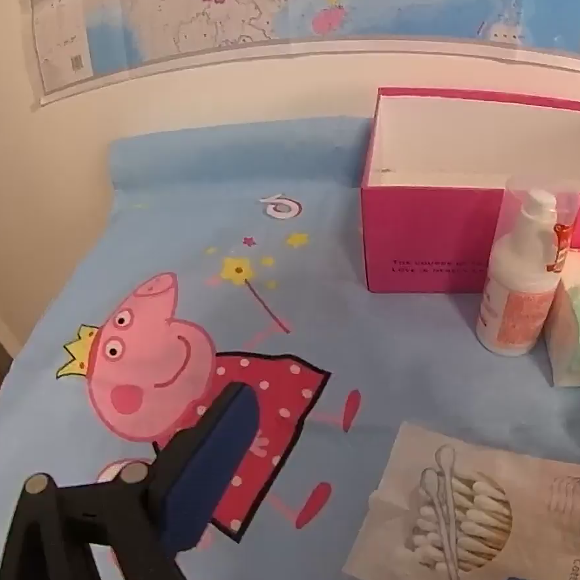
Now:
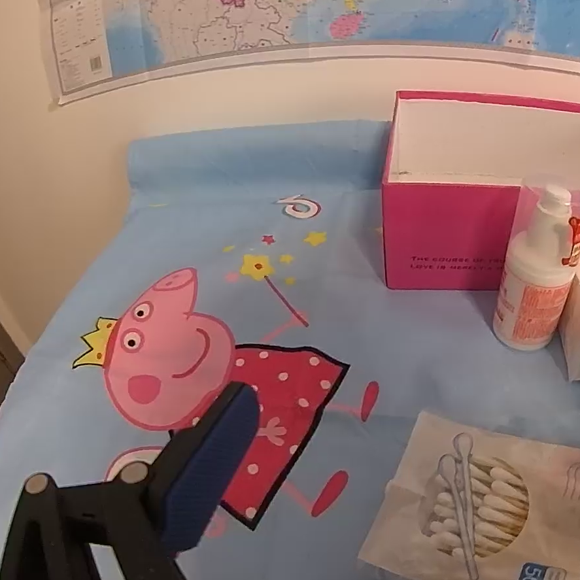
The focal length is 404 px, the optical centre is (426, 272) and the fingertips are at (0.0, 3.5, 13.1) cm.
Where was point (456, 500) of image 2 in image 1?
[439, 514]
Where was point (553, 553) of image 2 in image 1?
[537, 567]
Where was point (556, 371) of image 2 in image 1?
[541, 378]
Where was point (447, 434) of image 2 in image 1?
[429, 447]
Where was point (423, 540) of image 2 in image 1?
[406, 554]
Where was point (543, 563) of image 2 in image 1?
[526, 578]
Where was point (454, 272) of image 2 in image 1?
[437, 275]
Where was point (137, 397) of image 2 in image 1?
[120, 408]
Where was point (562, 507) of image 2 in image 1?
[546, 522]
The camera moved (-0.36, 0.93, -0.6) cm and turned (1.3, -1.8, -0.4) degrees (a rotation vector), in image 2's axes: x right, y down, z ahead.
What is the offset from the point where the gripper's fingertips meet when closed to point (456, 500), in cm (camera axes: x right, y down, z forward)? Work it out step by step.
Match in image 1: (439, 514)
Lens distortion: too large to triangulate
Estimated depth ≈ 15.6 cm
Right of the camera ≈ 1.3 cm
Down from the camera ≈ 10.0 cm
From the fingertips = (right, down, depth) − fingertips = (1.3, 10.0, 15.6) − (0.0, 3.5, 13.1) = (1.3, 6.5, 2.5) cm
If I closed now, would that point be between the fingertips? no
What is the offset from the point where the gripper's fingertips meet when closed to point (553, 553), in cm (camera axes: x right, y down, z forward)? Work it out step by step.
Match in image 1: (537, 567)
Lens distortion: too large to triangulate
Estimated depth ≈ 13.1 cm
Right of the camera ≈ 5.3 cm
Down from the camera ≈ 11.6 cm
From the fingertips = (right, down, depth) − fingertips = (5.3, 11.6, 13.1) − (0.0, 3.5, 13.1) = (5.3, 8.1, 0.0) cm
If I closed now, would that point be between the fingertips? no
